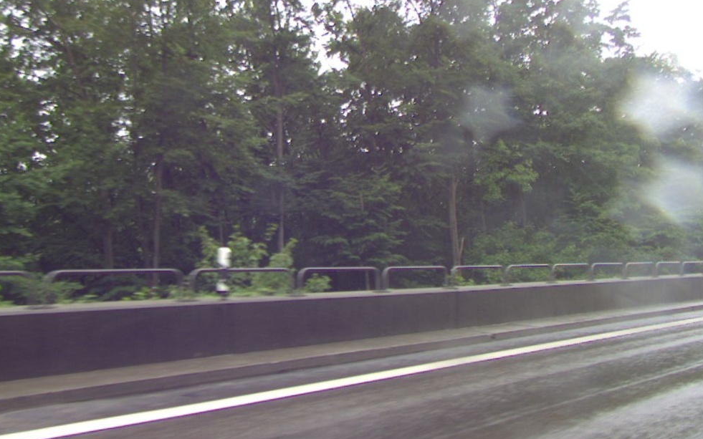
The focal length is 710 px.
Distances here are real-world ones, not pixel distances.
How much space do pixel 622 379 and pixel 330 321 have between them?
3.89m

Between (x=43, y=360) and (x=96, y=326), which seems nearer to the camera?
(x=43, y=360)

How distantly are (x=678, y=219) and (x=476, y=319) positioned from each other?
2873 centimetres

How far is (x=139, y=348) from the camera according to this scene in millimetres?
8119

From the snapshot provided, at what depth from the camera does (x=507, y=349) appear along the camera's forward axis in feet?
36.9

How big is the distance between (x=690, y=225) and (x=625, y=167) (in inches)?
161

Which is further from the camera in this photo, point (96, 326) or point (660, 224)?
point (660, 224)

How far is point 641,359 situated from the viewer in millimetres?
10478

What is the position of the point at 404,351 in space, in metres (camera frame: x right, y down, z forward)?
(0.75, 1.89, 10.69)

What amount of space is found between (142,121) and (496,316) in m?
13.3

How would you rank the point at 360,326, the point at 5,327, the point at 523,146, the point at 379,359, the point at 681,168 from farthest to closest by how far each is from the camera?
the point at 681,168, the point at 523,146, the point at 360,326, the point at 379,359, the point at 5,327

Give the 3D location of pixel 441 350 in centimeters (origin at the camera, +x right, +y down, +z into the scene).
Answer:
(132, 191, 1104)

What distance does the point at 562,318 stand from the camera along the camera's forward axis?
15.1 m

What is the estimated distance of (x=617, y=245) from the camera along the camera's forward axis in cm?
3765

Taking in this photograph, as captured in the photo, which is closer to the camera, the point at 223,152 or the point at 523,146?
the point at 223,152

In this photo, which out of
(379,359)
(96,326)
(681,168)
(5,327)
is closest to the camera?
(5,327)

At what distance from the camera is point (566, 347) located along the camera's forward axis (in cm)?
1170

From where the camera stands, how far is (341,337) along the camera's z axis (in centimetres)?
1084

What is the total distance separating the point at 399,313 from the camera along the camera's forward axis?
12.0 metres

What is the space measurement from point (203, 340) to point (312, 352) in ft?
4.91

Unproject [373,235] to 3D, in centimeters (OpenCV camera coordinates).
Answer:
(87, 71, 3155)

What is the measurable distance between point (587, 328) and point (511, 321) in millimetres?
1491

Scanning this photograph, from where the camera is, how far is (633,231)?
38.5 m
